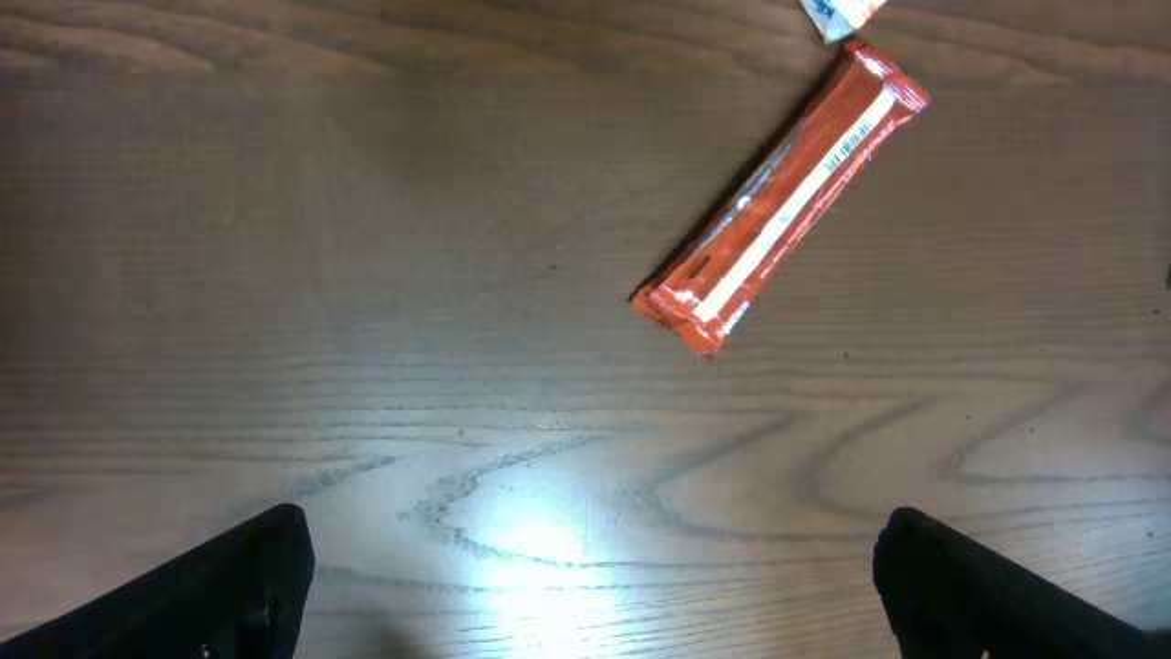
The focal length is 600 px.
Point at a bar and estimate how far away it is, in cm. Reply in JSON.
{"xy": [784, 198], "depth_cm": 29.6}
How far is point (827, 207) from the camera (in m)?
0.302
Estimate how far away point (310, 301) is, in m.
0.273
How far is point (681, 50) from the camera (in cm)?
29.7
